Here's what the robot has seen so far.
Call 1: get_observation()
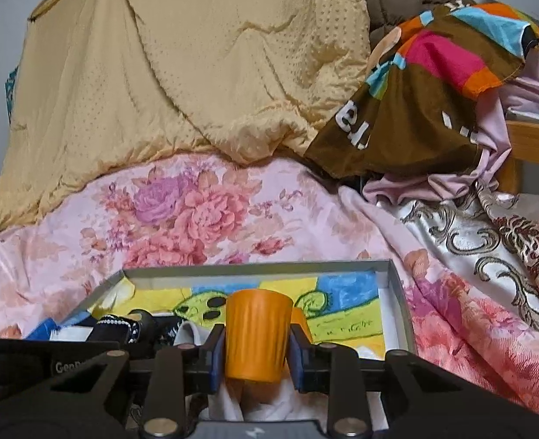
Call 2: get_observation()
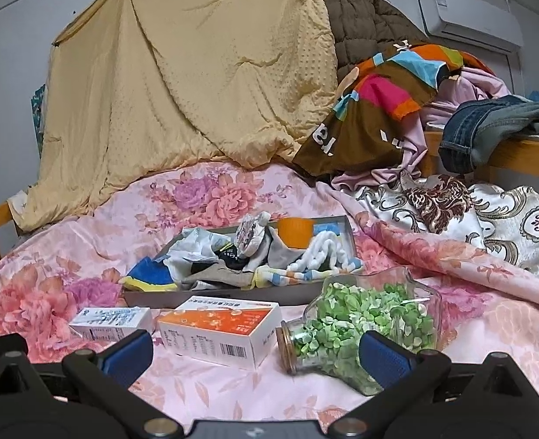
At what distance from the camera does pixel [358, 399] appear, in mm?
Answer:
251
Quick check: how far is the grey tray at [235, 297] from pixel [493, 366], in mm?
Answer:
370
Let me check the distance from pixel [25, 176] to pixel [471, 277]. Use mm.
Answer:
1712
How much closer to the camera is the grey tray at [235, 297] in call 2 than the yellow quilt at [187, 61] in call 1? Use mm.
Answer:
418
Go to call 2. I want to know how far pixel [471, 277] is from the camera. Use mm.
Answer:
324
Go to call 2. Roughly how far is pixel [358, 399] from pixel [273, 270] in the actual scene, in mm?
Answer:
192
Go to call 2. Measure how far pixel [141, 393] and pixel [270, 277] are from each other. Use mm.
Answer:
205
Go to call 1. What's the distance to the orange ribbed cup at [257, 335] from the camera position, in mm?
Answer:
120
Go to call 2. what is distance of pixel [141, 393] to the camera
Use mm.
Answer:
268
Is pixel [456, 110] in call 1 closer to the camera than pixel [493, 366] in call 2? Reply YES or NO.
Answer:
NO
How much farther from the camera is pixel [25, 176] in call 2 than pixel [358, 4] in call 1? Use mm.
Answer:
633
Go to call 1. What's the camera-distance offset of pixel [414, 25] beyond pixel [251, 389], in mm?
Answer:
417
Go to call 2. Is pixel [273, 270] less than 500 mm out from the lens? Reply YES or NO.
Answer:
YES
